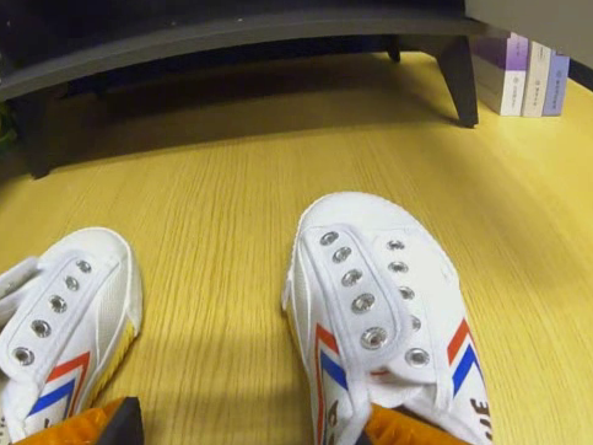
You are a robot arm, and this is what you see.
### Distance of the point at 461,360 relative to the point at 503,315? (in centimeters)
8.8 centimeters

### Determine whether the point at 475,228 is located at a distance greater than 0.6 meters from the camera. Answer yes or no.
no

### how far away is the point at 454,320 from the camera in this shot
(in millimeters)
156 millimeters

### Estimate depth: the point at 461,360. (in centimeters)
13.9 centimeters

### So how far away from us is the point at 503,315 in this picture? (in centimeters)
20.4 centimeters

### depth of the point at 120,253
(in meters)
0.213 meters

